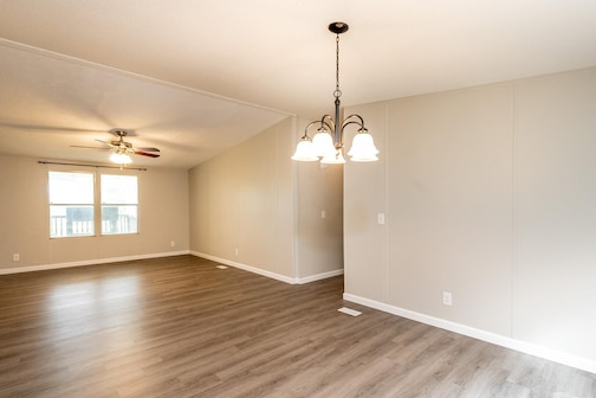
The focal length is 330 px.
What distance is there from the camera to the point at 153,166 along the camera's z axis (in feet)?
24.9

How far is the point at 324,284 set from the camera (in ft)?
17.4

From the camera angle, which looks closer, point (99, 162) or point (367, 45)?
point (367, 45)

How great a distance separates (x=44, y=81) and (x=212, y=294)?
3274 millimetres

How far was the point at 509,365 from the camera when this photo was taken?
2792 millimetres

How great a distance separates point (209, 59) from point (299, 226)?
3.03m

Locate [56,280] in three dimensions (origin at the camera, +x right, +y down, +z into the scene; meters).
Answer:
(-4.16, 1.40, 5.57)

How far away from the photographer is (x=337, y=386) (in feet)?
8.06

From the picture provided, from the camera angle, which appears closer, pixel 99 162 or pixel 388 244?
pixel 388 244

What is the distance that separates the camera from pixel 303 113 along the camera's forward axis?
5.08 m

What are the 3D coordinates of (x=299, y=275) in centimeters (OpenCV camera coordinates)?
(3, 126, 535)

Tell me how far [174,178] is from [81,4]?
6279 millimetres

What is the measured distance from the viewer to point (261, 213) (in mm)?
5945

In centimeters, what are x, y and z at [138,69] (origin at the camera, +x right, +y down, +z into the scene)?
(-158, -128, 329)

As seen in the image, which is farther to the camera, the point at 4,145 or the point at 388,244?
the point at 4,145

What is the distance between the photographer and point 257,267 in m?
6.08

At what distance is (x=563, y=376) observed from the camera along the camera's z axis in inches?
104

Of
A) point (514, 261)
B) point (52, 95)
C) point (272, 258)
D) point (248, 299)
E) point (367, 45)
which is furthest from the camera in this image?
point (272, 258)

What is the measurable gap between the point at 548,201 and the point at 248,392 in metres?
3.02

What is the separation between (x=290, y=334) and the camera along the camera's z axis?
339 cm

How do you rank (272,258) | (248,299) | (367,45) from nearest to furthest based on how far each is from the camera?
(367,45) → (248,299) → (272,258)

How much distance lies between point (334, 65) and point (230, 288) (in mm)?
3620

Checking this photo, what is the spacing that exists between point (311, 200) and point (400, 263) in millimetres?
2036
